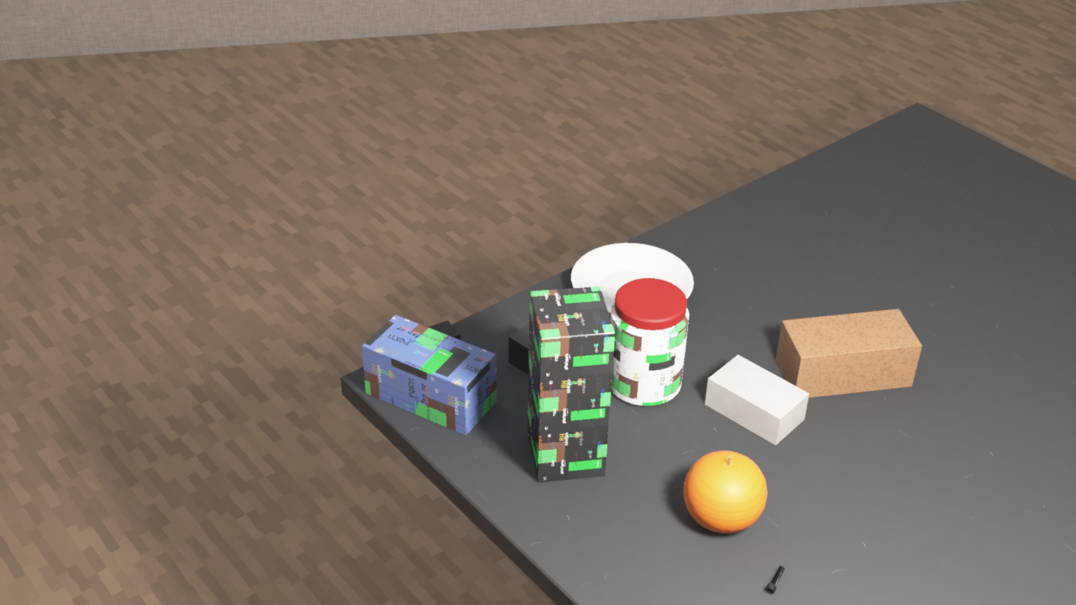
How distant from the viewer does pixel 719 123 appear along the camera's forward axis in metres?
3.34

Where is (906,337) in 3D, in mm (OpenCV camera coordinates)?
(408, 39, 1479)

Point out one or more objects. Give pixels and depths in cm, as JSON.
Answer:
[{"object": "box", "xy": [430, 374], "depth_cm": 140.6}]

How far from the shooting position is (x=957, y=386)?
1.51 metres

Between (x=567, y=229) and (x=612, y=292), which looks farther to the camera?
(x=567, y=229)

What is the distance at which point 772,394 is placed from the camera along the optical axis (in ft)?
4.70

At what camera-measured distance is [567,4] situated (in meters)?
3.71

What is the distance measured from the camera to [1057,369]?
1.53m

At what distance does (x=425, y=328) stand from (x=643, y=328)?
0.24 meters

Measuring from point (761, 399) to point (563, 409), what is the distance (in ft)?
0.78

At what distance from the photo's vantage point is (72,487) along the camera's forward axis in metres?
2.32

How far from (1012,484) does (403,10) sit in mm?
2604

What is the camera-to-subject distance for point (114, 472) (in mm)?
2351

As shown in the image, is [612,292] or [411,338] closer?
[411,338]

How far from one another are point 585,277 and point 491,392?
0.811ft

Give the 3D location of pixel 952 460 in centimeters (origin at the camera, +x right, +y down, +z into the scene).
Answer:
(43.9, 16.7, 141.5)

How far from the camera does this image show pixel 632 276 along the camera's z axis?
5.426ft

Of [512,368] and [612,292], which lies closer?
[512,368]
